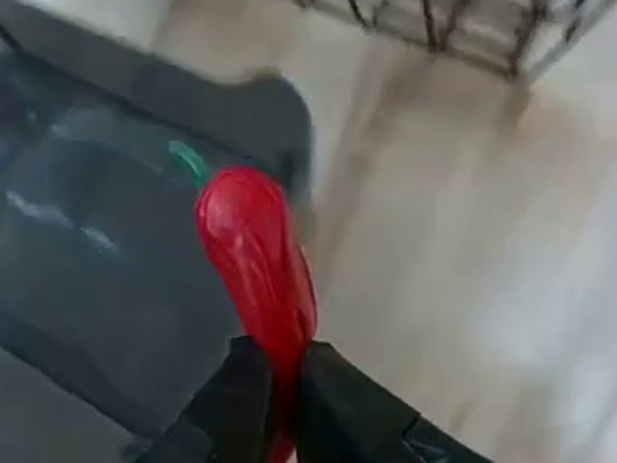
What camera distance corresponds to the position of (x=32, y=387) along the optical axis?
0.235 m

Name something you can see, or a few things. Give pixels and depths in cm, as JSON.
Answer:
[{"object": "small red chili pepper", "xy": [255, 272], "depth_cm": 10.0}, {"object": "dark translucent rectangular bin", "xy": [27, 253], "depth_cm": 25.1}]

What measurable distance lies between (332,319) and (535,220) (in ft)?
0.265

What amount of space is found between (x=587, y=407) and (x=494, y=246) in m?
0.063

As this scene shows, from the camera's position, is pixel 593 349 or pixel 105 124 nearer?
pixel 593 349

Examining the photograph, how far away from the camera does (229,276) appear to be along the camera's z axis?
0.332 ft

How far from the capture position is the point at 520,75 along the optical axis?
24.1 centimetres

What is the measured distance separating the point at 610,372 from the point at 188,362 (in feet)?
0.491

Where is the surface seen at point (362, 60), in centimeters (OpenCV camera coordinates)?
(2.0, -6.8, 25.0)

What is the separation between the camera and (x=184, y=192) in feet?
0.809

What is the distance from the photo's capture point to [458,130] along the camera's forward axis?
0.240 m

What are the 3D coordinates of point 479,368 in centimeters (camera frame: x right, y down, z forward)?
(5.9, 4.9, 22.3)

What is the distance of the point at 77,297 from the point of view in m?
0.244

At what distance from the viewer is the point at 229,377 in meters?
0.086

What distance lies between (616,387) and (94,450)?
0.190m

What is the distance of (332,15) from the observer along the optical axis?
25.5 cm

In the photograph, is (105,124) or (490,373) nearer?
(490,373)

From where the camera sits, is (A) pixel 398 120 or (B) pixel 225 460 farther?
(A) pixel 398 120
